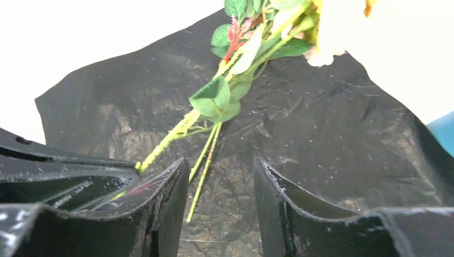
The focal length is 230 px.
How far left or right should I steer the arm to line up with the black wrapping sheet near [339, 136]? Reply in plain English.

Looks like 6.6 inches right.

What's the approach-axis offset to the black wrapping sheet from the fingertips? Reply in plain English.

5.0 inches more.

Relative to the hand, does the thin green rose stem near [216, 129] fall on the left or right? Reply in plain English.

Left.

What distance along the pointing axis separates the jaws from the thin green rose stem near [216, 129]? Reply in plain English.

Close to 6.3 inches.

